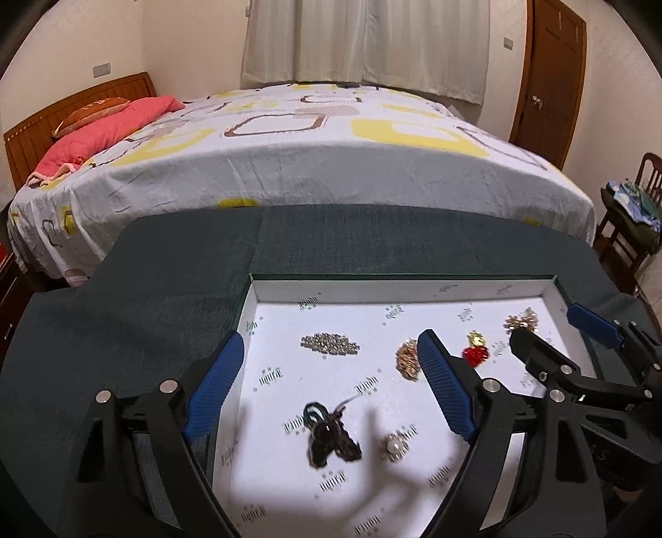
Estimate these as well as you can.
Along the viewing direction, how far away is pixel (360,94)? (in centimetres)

100.9

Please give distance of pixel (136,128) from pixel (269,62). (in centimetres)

95.3

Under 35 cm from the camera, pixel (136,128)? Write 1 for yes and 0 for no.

0

